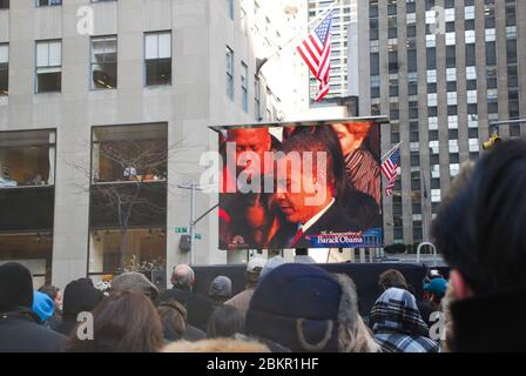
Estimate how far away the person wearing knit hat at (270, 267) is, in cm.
655.5
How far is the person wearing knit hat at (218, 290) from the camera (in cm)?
807.8
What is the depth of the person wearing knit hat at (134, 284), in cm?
597.7
